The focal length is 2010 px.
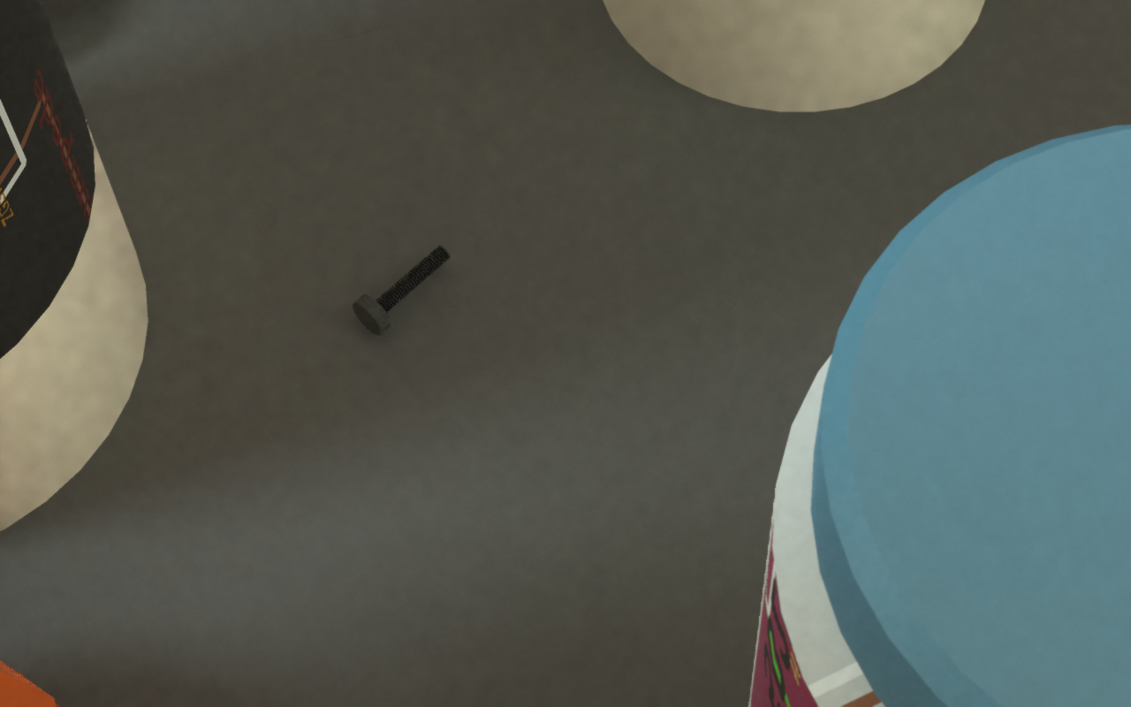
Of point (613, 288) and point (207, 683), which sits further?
point (613, 288)

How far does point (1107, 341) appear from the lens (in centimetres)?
16.2

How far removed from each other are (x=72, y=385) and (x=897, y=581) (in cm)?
19.8

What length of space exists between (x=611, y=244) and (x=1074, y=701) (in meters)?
0.21

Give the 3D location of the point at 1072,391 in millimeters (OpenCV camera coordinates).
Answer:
(40, 3, 160)

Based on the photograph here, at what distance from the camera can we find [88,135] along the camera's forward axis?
0.32 meters

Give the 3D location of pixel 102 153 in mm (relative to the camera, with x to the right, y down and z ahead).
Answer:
(-85, -37, 369)

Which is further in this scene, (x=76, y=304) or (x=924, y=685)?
(x=76, y=304)

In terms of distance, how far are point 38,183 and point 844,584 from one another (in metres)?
0.17

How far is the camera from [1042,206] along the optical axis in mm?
169

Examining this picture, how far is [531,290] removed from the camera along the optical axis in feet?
1.15

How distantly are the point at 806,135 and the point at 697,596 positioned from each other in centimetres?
9.4

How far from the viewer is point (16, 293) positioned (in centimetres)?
29.4

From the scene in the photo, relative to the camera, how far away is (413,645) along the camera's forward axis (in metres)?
0.32

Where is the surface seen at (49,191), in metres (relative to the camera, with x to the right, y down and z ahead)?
(-0.075, -0.024, 0.294)

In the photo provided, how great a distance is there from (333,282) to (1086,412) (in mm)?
211

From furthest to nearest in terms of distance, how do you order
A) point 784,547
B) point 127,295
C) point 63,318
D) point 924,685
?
1. point 127,295
2. point 63,318
3. point 784,547
4. point 924,685

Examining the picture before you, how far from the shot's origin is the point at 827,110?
36.9cm

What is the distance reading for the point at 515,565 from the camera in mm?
323

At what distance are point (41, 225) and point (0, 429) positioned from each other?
0.117 ft

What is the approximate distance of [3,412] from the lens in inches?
12.11

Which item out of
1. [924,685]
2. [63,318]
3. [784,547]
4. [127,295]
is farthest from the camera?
[127,295]
